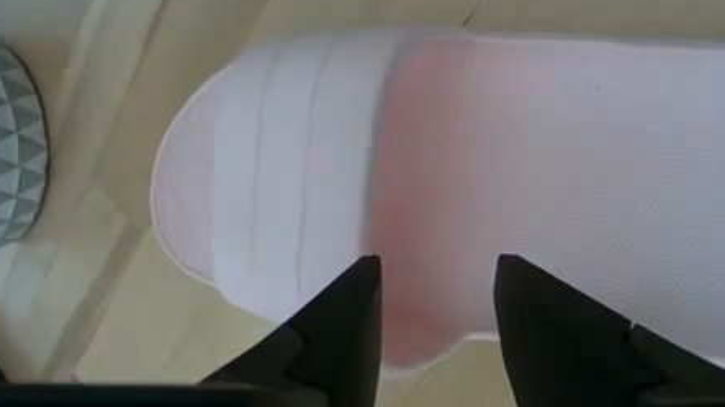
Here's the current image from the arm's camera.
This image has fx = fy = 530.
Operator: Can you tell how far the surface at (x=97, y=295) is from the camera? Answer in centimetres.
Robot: 28.5
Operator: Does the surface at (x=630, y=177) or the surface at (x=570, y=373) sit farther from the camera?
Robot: surface at (x=630, y=177)
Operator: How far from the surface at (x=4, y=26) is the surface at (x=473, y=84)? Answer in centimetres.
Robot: 28.1
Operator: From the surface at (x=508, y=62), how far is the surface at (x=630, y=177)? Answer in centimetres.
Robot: 4.6
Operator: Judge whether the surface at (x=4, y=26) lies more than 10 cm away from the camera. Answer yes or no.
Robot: yes
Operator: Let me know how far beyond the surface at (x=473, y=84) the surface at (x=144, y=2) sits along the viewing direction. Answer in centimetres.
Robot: 9.1
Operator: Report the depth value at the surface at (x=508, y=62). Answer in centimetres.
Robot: 14.8
